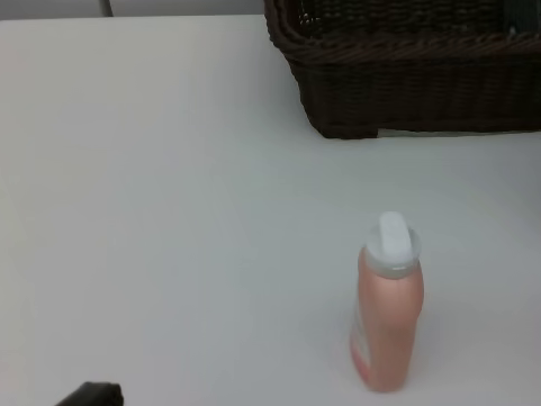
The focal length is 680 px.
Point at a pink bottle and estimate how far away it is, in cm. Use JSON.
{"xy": [388, 307], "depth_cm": 34.1}
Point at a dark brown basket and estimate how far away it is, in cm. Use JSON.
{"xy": [396, 44], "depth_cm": 45.0}
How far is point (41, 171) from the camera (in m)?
0.506
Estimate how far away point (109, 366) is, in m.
0.409
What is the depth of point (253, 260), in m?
0.461
